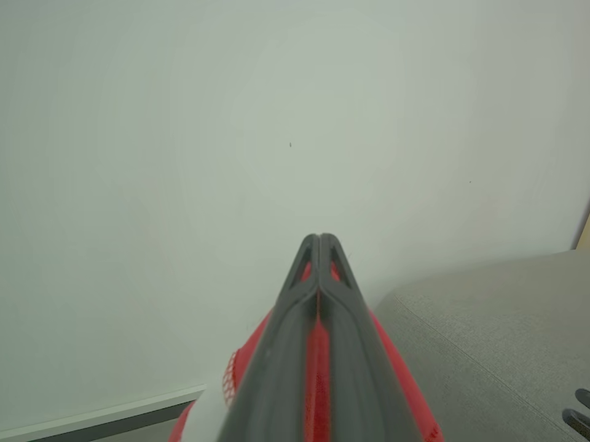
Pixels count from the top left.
depth of the spot at pixel (429, 361) ... 0.48 meters.
depth of the spot at pixel (222, 267) ... 0.58 meters.
the spot at pixel (220, 278) distance to camera ... 0.59 meters.
the spot at pixel (502, 118) depth estimate ... 0.75 meters.
sensor-to-spot at pixel (380, 120) distance ... 0.62 meters.
3D dist the spot at pixel (380, 120) to the spot at pixel (429, 361) ... 0.47 meters.
